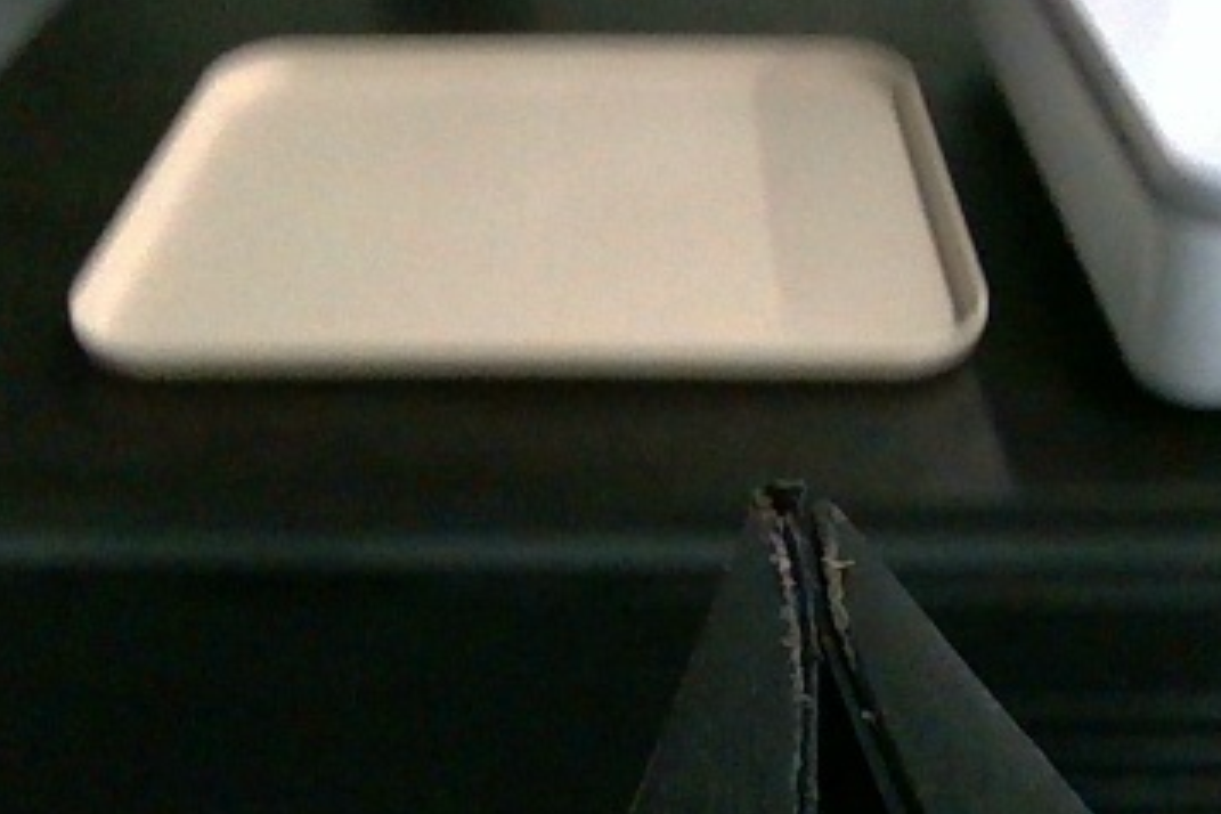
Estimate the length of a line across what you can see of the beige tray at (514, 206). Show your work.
True size ≈ 30.1 cm
Edges: (124, 206), (955, 206)
Size in the image = 955 - 124 = 831 px
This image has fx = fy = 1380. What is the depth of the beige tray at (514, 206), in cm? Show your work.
Distance from the camera = focal length × true size / size in the image = 1380 × 30.1 / 831 = 50.0 cm
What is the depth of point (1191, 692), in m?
0.415
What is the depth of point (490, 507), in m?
0.394
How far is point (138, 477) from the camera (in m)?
0.404
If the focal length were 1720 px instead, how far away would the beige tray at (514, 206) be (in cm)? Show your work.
Distance from the camera = focal length × true size / size in the image = 1720 × 30.1 / 831 = 62.3 cm
